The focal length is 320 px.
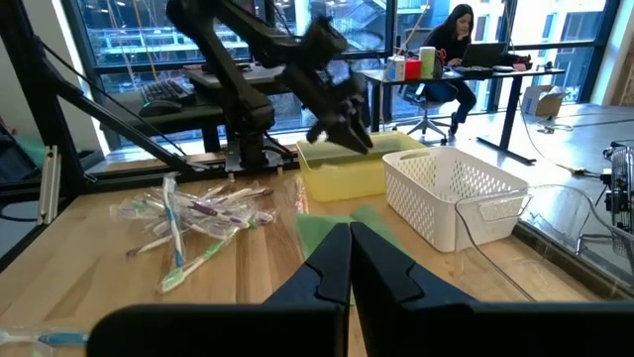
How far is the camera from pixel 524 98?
3.881 meters

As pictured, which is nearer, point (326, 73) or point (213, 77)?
point (326, 73)

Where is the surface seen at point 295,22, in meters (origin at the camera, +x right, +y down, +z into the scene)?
(-0.288, -1.621, 3.322)

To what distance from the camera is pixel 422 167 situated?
1.919ft

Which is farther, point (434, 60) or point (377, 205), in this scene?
point (434, 60)

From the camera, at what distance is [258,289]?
0.393m

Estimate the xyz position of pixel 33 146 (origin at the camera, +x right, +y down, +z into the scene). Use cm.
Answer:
(-262.1, -29.5, 287.7)

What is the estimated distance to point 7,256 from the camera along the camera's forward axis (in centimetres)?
46.4

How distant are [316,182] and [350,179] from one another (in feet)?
0.200

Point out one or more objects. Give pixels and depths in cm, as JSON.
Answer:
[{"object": "seated person", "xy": [455, 45], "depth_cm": 285.4}]

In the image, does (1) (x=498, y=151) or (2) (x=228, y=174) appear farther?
(1) (x=498, y=151)

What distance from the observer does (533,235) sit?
44.3cm

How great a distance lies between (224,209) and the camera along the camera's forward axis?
0.511 meters

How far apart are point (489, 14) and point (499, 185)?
412.8 cm

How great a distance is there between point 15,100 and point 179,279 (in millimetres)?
3505

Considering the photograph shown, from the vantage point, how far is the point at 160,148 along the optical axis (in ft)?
2.153

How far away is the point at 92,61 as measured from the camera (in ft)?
10.320

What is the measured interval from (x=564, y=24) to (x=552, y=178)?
2.717 metres
